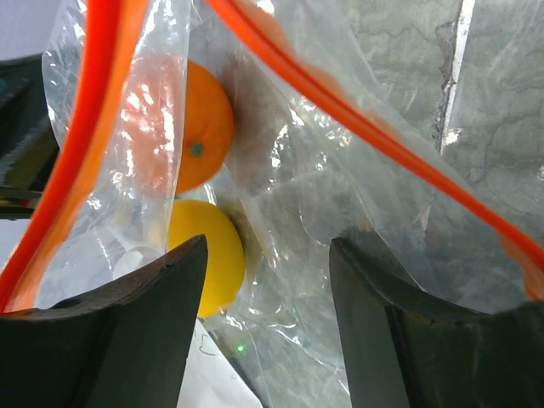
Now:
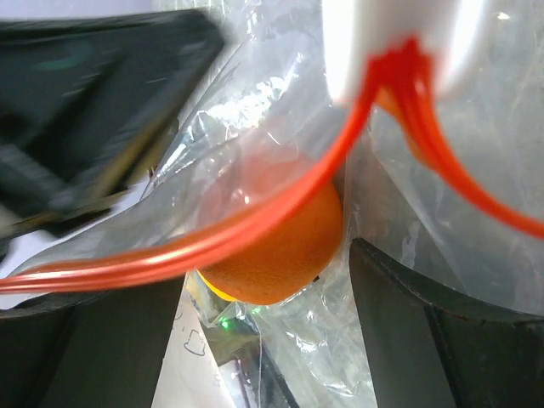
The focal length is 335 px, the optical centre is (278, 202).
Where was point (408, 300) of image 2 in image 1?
on the gripper
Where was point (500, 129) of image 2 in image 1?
[343, 176]
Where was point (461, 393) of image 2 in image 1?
on the gripper
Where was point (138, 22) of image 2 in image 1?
moved
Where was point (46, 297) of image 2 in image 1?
on the gripper
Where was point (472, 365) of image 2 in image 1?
on the gripper
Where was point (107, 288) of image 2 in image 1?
on the gripper
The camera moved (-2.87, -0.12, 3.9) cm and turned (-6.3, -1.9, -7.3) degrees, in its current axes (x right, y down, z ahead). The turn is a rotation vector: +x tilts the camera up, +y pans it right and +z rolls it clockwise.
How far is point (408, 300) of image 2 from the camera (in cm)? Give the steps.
In image 1: it moves with the camera, so can't triangulate
Estimated depth ≈ 8.0 cm
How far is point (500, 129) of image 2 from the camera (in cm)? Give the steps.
In image 1: (343, 176)
Lens distortion: small
With the camera's turn undone = (343, 176) rotated by (6.3, 1.9, 7.3) degrees = (361, 148)
Parallax in x = 361 − 500 = -139 px
Pixels from centre = 361 − 278 = 83 px
Depth = (focal length × move right − pixels from centre × move ahead) ÷ parallax = (335 × (-2.87) − 83 × 3.9) ÷ (-139) = (-961.45 − 323.7) ÷ (-139) = -1285.15 ÷ (-139) = 9.2 cm
